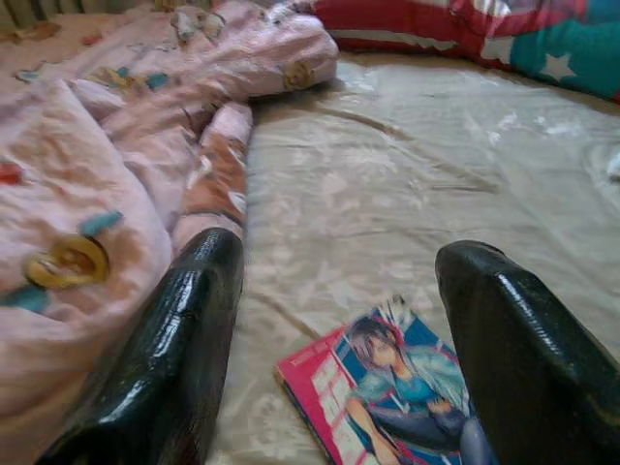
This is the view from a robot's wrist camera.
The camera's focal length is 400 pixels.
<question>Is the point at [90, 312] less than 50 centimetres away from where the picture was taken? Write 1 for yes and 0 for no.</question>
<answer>1</answer>
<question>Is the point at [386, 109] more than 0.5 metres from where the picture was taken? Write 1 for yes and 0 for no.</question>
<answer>1</answer>
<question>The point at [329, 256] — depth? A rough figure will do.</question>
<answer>47 centimetres</answer>
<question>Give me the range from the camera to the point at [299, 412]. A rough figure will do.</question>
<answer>32 centimetres</answer>
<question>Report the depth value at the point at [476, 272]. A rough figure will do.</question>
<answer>8 centimetres</answer>
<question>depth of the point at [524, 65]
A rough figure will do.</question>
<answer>84 centimetres</answer>
